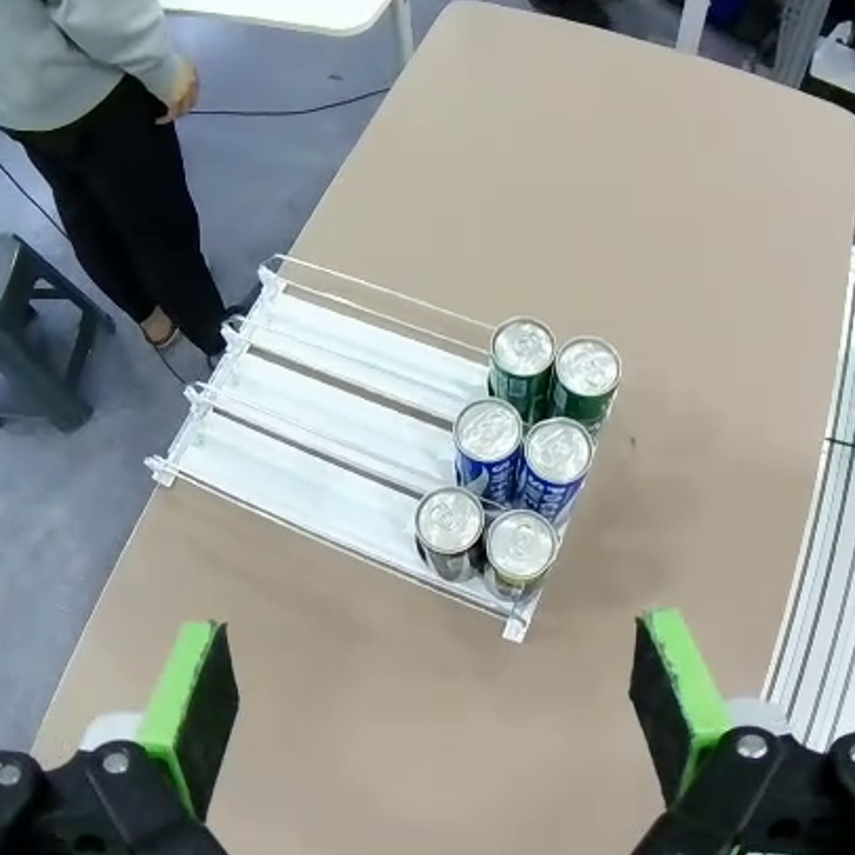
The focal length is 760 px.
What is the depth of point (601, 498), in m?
0.682
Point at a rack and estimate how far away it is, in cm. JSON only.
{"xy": [316, 428], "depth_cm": 71.7}
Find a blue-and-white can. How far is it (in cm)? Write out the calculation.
Location: (489, 430)
Edge pixels: (456, 448), (519, 454)
Size in pixels = √((519 - 456)² + (454 - 448)²) = 63 px
Physical size ≈ 4.7 cm
Distance from the camera = focal length · physical size / size in pixels = 760 · 4.7 / 63 = 56.7 cm
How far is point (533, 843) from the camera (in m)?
0.556
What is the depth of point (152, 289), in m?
1.389
